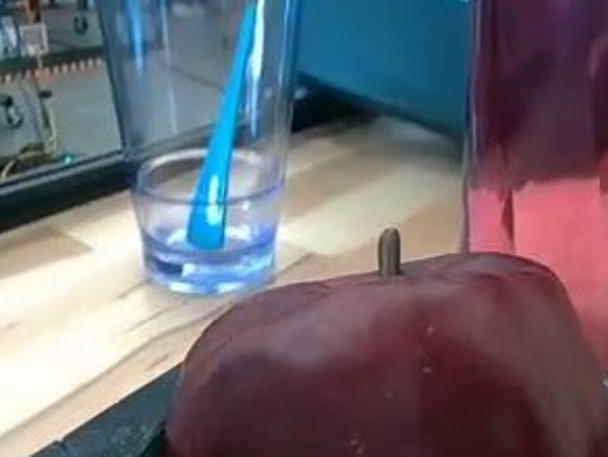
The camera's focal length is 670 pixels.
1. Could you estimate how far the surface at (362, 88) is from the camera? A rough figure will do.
45 centimeters
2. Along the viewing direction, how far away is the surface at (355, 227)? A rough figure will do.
36 centimeters
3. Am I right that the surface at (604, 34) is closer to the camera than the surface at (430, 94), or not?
Yes
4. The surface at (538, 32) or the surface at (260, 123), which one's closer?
The surface at (538, 32)
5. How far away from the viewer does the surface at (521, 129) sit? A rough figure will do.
14 centimeters
